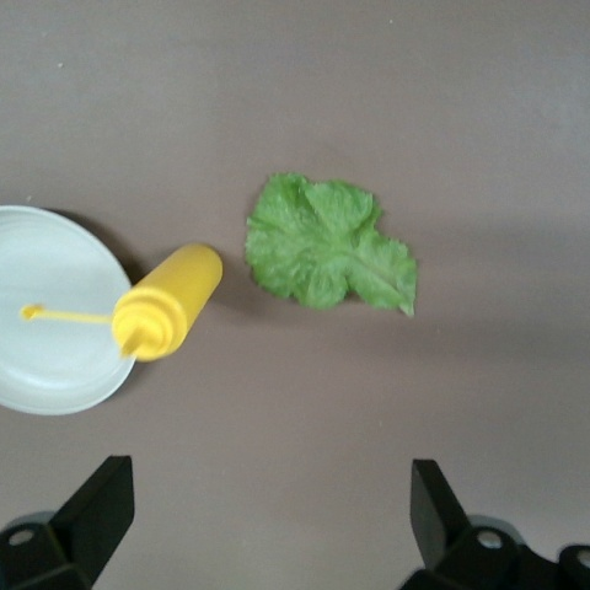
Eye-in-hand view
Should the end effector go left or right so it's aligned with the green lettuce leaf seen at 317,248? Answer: right
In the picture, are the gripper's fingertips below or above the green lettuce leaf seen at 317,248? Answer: below
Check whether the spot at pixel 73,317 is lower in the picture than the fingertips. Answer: no
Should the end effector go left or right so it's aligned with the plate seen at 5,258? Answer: left
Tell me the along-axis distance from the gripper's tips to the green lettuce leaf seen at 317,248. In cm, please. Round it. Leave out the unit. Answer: 26
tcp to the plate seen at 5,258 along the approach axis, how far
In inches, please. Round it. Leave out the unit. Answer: 11
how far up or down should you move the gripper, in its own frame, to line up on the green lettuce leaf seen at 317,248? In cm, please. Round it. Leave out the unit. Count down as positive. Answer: -7
